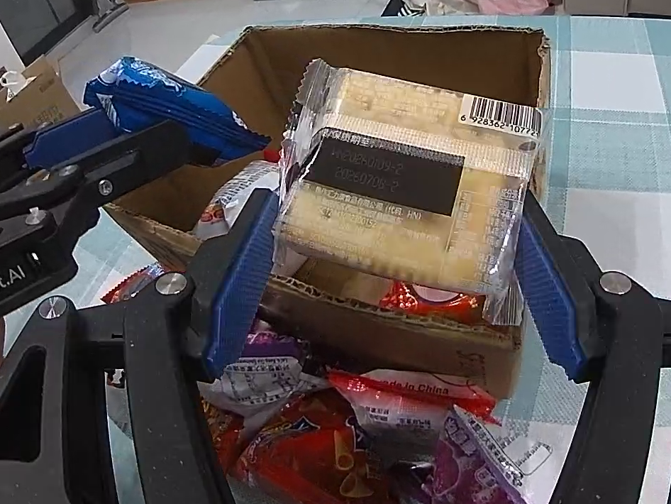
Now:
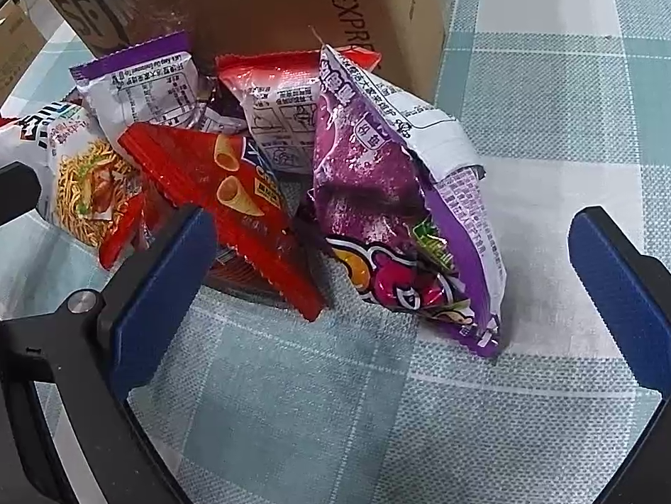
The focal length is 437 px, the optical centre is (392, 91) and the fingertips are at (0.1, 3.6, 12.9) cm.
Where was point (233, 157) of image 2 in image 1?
[348, 455]
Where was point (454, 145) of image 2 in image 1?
[552, 482]
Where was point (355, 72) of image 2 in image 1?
[479, 429]
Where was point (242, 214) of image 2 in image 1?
[358, 498]
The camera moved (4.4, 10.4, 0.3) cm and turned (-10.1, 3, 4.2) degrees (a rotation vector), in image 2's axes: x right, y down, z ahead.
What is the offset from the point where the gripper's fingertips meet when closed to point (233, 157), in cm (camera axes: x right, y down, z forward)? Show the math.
In image 1: (348, 455)
Lens distortion: too large to triangulate
Estimated depth ≈ 15.8 cm
Right of the camera ≈ -6.1 cm
Down from the camera ≈ 2.6 cm
From the fingertips = (right, down, depth) - fingertips = (-6.1, 2.6, 15.8) - (0.1, 3.6, 12.9) = (-6.2, -1.0, 2.9) cm
If I closed now, would that point be between the fingertips? no
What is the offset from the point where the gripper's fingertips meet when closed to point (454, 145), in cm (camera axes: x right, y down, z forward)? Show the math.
In image 1: (552, 482)
Lens distortion: too large to triangulate
Estimated depth ≈ 12.7 cm
Right of the camera = (x - centre x) × depth / focal length = (454 - 392) × 12.7 / 437 = 1.8 cm
Down from the camera = (y - centre y) × depth / focal length = (145 - 91) × 12.7 / 437 = 1.6 cm
From the fingertips = (right, down, depth) - fingertips = (1.8, 1.6, 12.7) - (0.1, 3.6, 12.9) = (1.7, -2.0, -0.2) cm
If I closed now, would that point be between the fingertips? no
